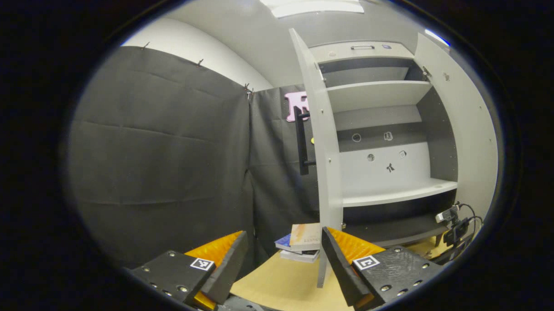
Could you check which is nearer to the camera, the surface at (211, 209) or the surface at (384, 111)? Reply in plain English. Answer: the surface at (384, 111)
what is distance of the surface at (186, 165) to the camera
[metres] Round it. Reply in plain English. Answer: The camera is 0.70 m from the surface at (186, 165).
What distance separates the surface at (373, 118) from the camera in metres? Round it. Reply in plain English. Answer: Roughly 0.62 m from the viewpoint.
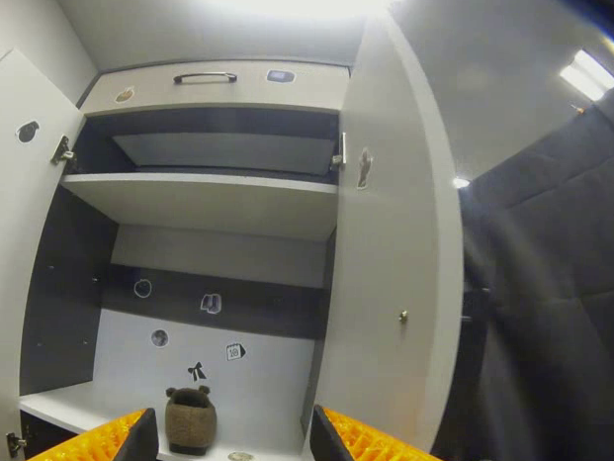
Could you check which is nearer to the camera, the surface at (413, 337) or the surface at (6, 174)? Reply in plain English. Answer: the surface at (413, 337)
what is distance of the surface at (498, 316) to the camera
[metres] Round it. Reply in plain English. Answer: The camera is 0.92 m from the surface at (498, 316).
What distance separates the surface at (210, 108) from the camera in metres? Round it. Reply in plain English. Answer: Roughly 0.59 m from the viewpoint.
